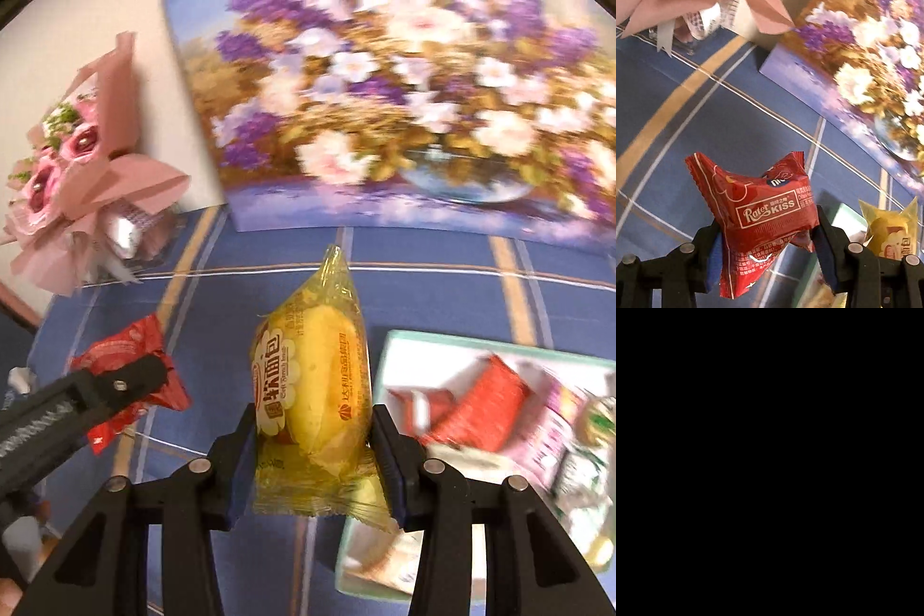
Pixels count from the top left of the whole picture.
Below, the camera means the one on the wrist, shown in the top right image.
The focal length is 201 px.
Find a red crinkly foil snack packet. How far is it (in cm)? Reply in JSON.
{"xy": [766, 212], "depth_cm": 9.0}
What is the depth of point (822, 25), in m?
0.263
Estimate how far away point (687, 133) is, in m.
0.255
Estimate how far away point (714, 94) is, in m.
0.297
